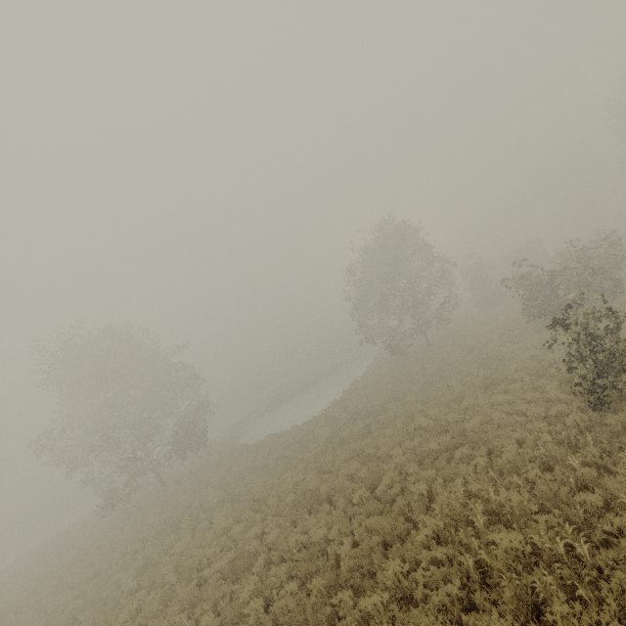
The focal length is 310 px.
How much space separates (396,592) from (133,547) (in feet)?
60.7

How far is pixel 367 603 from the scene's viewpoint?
6.76 metres

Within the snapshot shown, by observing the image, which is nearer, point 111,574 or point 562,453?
point 562,453

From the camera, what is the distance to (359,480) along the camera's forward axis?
13.2 m

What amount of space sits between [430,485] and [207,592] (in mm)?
8107

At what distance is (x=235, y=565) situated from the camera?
10961mm

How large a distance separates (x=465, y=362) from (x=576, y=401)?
11179 mm

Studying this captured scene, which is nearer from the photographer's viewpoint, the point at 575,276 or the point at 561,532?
the point at 561,532

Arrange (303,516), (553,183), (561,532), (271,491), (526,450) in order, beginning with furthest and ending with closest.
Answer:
(553,183)
(271,491)
(303,516)
(526,450)
(561,532)

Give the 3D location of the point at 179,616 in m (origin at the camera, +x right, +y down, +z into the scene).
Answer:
(-4.18, 9.51, 9.80)

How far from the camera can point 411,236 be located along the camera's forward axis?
2991 cm

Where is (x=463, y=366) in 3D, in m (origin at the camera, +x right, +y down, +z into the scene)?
(9.86, 3.50, 20.56)

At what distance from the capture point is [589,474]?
23.8 ft

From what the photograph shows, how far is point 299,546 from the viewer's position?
10.5 meters

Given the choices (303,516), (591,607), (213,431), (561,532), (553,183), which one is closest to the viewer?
(591,607)

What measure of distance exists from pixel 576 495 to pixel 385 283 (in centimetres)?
2263

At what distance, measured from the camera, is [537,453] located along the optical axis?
8.91 metres

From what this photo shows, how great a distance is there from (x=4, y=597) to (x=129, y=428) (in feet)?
42.0

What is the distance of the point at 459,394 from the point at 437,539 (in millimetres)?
9168

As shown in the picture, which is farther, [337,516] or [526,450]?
[337,516]
